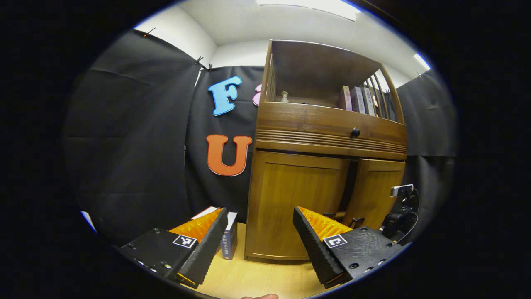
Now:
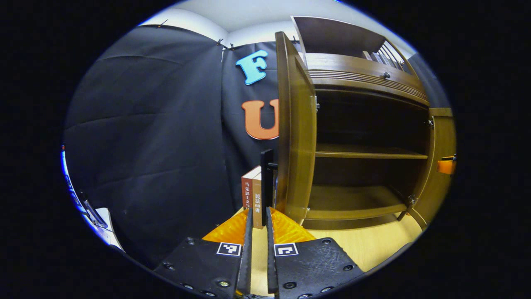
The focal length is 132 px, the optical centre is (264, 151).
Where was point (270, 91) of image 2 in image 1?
[236, 126]
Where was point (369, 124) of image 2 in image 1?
hidden
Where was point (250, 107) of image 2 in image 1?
[214, 141]
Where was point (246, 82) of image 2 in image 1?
[214, 112]
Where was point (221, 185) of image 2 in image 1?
[182, 210]
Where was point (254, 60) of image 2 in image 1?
[226, 87]
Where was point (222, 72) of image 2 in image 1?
[193, 98]
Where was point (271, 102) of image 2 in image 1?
[235, 138]
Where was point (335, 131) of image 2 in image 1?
hidden
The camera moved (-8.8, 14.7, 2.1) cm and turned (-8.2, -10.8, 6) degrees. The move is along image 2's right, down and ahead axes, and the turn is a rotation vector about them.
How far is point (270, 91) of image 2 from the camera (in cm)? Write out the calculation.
Same point in image 1: (236, 126)
Lens distortion: too large to triangulate
Depth ≈ 73.9 cm
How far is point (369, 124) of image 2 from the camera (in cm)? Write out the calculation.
Same point in image 1: hidden, so can't triangulate
Depth ≈ 50.1 cm
